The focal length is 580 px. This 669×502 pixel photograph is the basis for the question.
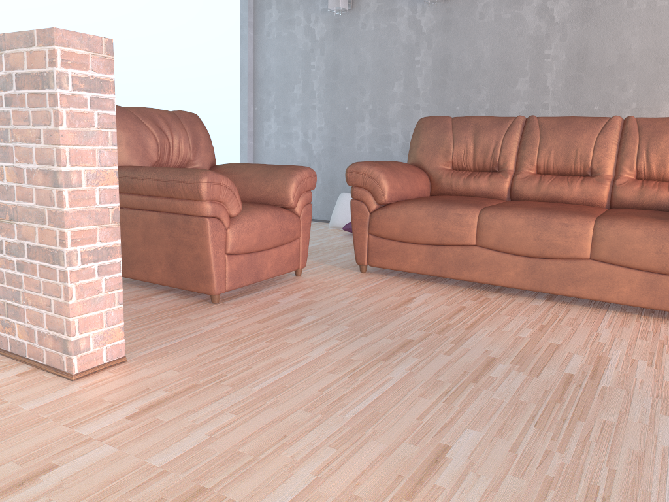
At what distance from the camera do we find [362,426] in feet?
5.21

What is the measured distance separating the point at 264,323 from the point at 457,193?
5.79 feet

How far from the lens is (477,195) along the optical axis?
3614 mm

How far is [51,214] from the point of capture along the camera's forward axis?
1761mm

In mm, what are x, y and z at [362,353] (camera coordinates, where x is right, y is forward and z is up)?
(105, 2140, -378)

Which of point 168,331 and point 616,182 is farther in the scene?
point 616,182

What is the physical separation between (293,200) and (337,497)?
2.02m

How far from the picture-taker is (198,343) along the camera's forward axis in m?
2.19

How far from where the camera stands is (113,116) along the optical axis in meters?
1.83

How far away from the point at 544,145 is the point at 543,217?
0.80 metres

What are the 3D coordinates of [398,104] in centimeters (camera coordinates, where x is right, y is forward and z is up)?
(55, 503, 127)

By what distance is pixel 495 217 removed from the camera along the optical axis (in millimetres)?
2982

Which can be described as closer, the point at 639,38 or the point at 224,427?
the point at 224,427

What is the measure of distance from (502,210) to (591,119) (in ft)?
3.19

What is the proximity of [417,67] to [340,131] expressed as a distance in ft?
3.01

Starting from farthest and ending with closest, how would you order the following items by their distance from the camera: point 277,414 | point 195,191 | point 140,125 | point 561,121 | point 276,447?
point 561,121 > point 140,125 > point 195,191 > point 277,414 > point 276,447

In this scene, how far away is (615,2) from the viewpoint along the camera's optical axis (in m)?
4.08

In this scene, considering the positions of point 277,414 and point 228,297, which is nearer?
point 277,414

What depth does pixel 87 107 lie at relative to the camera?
1.75 metres

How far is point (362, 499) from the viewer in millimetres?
1265

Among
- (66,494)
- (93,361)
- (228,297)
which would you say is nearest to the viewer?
(66,494)

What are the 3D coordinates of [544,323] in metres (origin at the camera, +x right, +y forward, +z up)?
(0.93, 2.58, -0.32)

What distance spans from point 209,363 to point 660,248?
2027 millimetres
